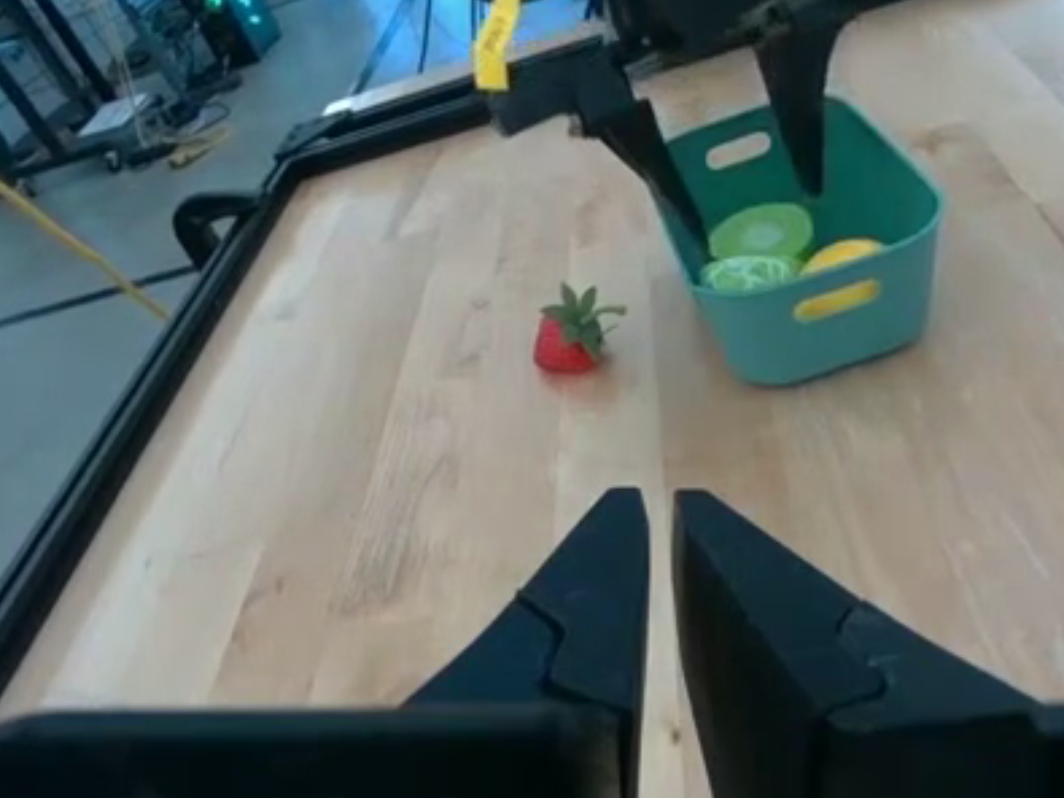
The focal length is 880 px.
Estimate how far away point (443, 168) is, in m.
0.662
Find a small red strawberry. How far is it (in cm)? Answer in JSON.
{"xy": [572, 335], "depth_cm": 40.6}
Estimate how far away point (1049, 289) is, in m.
0.362
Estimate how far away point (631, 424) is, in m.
0.382
